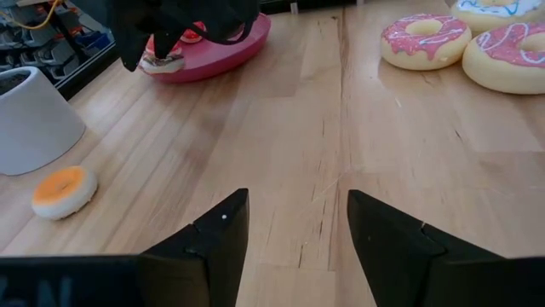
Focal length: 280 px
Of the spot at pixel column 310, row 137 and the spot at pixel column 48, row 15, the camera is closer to the spot at pixel column 310, row 137.
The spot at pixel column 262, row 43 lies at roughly 36.3 centimeters from the camera.
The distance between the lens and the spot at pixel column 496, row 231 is 15.2 centimeters.
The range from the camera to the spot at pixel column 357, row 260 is 15.5 centimeters.
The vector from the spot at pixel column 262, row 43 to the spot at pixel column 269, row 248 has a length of 28.2 centimeters.
